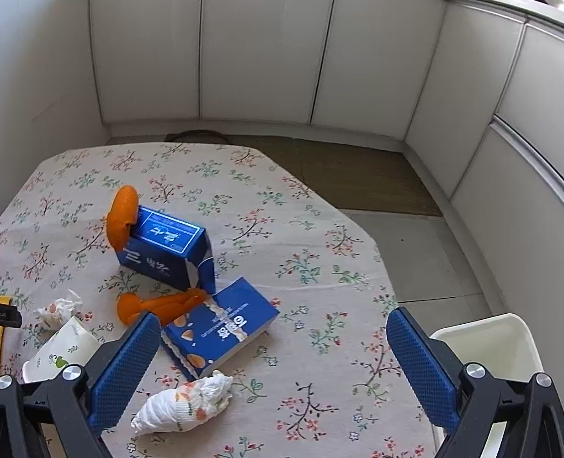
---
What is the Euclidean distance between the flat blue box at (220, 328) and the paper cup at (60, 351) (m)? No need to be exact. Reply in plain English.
Roughly 0.15 m in a straight line.
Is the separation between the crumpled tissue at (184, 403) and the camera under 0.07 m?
nope
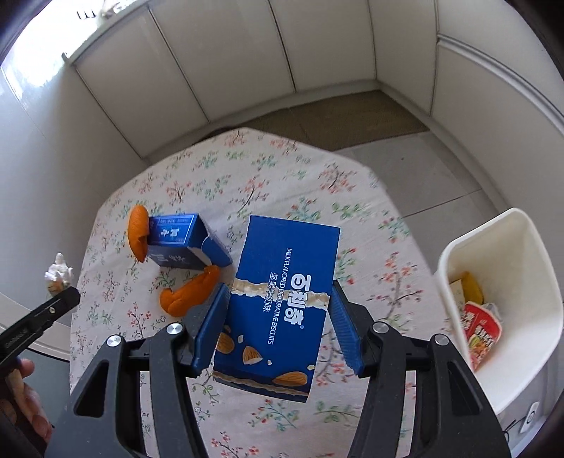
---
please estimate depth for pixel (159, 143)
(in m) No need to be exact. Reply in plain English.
0.85 m or so.
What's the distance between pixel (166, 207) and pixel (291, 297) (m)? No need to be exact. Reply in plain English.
Just about 0.30 m.
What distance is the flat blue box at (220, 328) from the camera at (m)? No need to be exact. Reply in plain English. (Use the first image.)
The depth is 0.23 m.
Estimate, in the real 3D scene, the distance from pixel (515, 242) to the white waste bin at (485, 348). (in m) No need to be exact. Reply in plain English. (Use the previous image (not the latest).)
Best guess: 0.36 m.
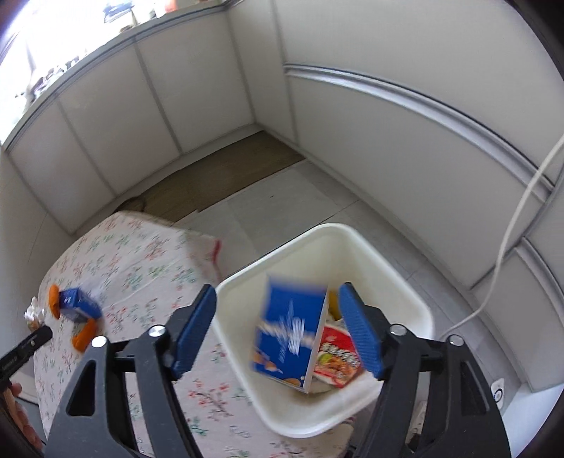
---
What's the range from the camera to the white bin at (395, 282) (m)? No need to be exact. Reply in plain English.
Depth: 0.24 m.
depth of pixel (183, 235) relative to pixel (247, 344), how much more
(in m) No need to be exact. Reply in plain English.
Roughly 0.08 m farther from the camera.
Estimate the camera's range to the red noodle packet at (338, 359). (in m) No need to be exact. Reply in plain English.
That's 0.29 m.
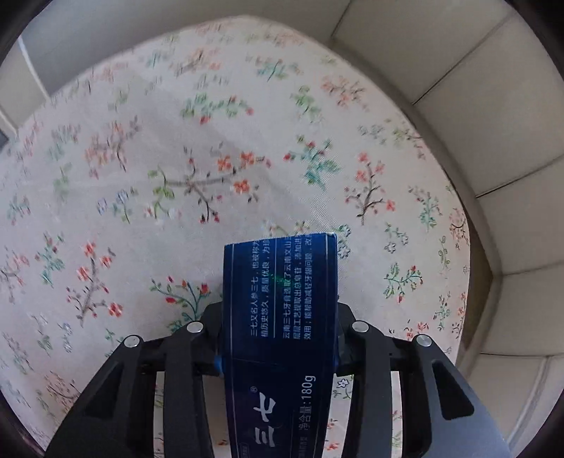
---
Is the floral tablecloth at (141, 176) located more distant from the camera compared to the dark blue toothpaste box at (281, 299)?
yep
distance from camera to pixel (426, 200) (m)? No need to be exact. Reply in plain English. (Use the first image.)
The depth is 0.91 m.
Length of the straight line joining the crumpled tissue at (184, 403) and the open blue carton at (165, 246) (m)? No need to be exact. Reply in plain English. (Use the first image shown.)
Roughly 0.14 m in a straight line.
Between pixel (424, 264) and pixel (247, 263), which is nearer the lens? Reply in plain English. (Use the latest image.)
Pixel (247, 263) is closer to the camera.
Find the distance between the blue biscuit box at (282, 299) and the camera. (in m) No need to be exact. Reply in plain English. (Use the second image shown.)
Approximately 0.10 m.
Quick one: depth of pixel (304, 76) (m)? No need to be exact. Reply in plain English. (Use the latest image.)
0.17 m from the camera.
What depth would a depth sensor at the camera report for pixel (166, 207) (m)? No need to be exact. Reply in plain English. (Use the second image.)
About 0.32 m.
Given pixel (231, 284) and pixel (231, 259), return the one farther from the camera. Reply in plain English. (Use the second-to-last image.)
I'd go with pixel (231, 259).
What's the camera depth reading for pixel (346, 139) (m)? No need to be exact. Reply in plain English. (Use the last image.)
It's 0.16 m away.
